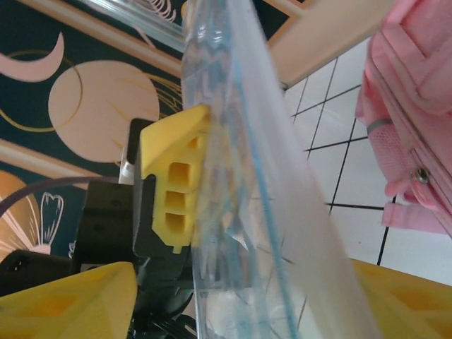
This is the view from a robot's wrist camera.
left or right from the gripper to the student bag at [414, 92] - right
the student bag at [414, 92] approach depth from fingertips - 16.7cm
